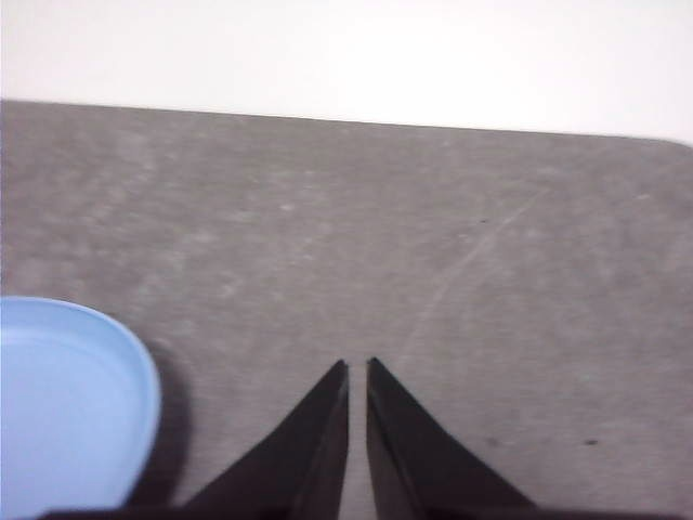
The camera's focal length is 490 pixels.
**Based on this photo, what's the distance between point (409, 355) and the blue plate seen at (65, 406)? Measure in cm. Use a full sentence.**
The straight-line distance between point (409, 355) and the blue plate seen at (65, 406) is 19.4 centimetres.

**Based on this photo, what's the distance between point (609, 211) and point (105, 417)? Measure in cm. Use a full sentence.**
The straight-line distance between point (609, 211) and point (105, 417) is 48.6 centimetres.

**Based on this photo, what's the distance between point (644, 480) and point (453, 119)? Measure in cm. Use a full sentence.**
The straight-line distance between point (644, 480) and point (453, 119) is 56.0 centimetres.

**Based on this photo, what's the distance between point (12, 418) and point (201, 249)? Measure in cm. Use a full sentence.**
The straight-line distance between point (12, 418) and point (201, 249) is 17.8 centimetres.

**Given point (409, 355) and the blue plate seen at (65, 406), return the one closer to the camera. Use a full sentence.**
Looking at point (409, 355) and the blue plate seen at (65, 406), what sits nearer the lens is the blue plate seen at (65, 406).

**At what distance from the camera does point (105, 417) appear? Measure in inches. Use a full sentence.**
Point (105, 417) has a depth from the camera of 9.9 inches.

